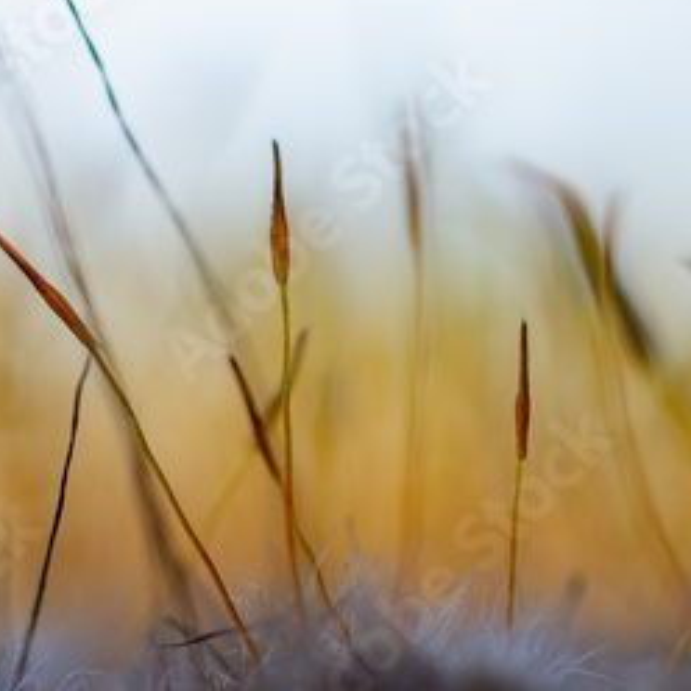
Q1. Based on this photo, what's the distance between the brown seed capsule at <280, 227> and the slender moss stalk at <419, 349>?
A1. 12 mm.

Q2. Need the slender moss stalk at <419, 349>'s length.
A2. 14 mm.

